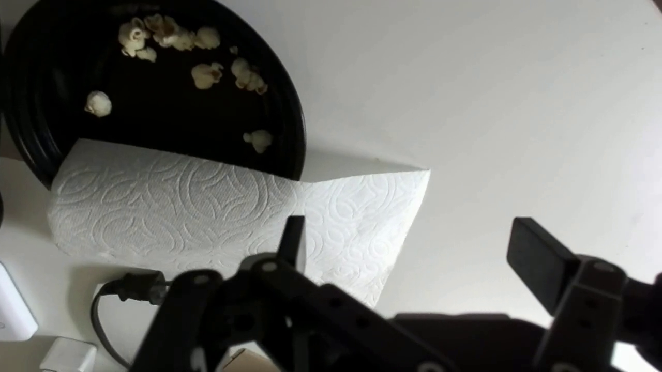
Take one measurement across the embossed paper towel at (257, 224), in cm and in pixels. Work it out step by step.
Physical size ≈ 27.2 cm
Edges: (47, 206), (404, 238)
Size in the image = sqrt((404 - 47)^2 + (238 - 206)^2) = 358 px
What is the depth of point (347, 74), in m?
0.268
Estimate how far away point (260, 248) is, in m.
0.280
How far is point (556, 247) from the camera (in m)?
0.129
